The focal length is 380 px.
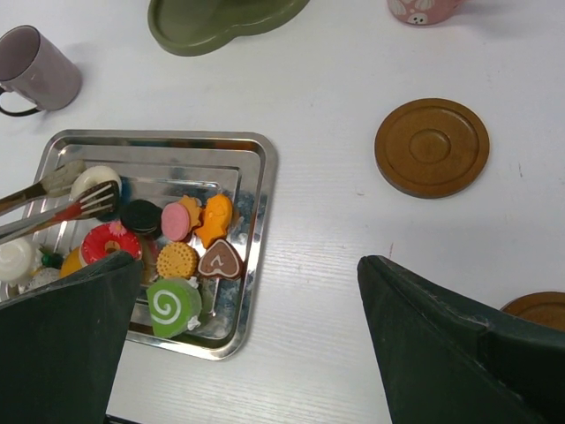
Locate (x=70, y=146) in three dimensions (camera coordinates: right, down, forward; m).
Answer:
(-0.306, -0.095, 0.524)

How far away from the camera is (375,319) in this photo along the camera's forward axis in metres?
0.134

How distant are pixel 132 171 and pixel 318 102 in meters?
0.253

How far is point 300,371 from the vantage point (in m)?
0.378

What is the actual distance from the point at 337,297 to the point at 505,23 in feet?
1.149

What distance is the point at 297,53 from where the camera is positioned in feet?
1.582

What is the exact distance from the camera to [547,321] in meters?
0.339

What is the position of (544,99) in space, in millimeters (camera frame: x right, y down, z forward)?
(262, -113, 400)

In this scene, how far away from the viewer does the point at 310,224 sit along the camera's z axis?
1.368ft

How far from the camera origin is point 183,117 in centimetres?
49.6

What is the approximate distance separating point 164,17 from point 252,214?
13.32 inches

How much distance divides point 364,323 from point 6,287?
45.2 cm

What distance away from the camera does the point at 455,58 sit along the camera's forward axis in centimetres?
43.3

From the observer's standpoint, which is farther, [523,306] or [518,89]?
[518,89]

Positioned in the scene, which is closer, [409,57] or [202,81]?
[409,57]

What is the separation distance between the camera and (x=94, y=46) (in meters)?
0.573

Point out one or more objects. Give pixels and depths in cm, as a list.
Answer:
- brown coaster (432, 146): 40.4 cm
- green swirl roll (174, 306): 38.4 cm
- white round sweet (94, 179): 45.8 cm

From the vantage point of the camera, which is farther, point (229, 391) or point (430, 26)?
point (430, 26)
